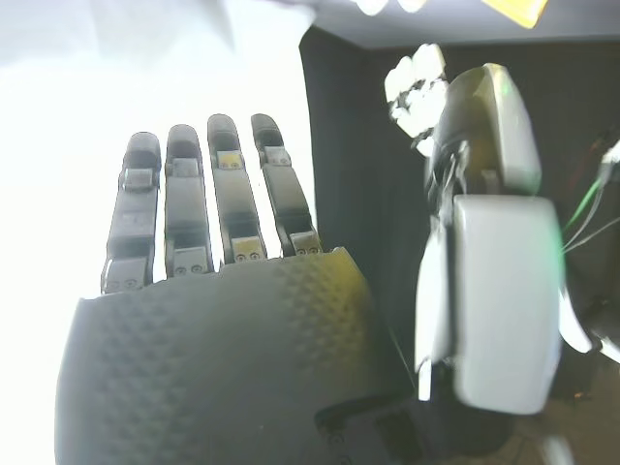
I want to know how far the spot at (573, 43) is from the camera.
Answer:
~58.1 cm.
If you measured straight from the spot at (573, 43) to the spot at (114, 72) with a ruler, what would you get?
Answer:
~82.7 cm.
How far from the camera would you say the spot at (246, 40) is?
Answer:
~45.7 cm.
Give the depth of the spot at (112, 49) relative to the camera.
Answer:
~35.0 cm.
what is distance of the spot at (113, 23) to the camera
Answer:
~34.6 cm.
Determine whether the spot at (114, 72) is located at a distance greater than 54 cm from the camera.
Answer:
No.
